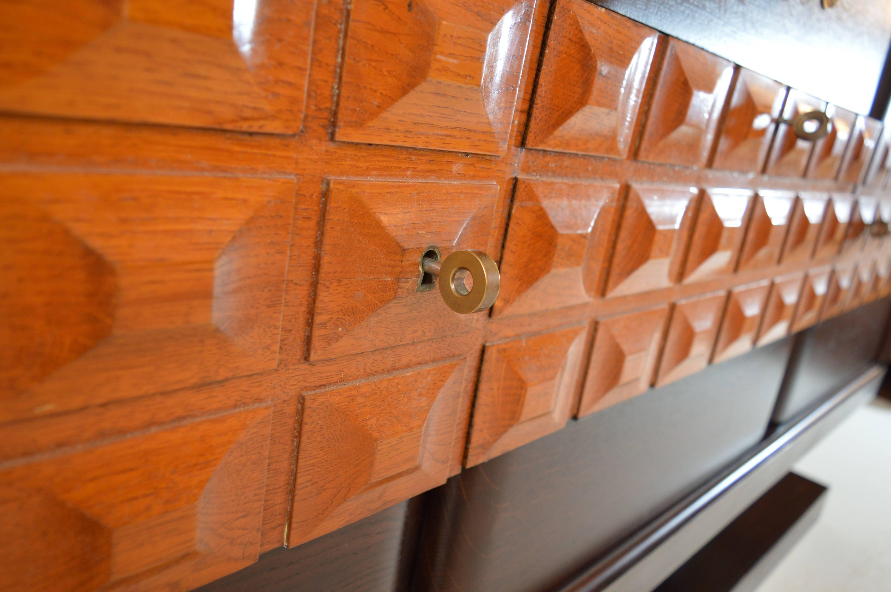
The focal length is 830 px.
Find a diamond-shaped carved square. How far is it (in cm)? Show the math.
Position in the image: (393, 261)
Endpoints: (314, 359), (453, 184)
Size in the image = sqrt((453 - 314)^2 + (359 - 184)^2) = 223 px
True size ≈ 9.0 cm
Depth = focal length * true size / size in the image = 830 * 9.0 / 223 = 33.5 cm
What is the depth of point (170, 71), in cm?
25.9
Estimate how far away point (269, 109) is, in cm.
28.3
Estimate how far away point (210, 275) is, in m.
0.282
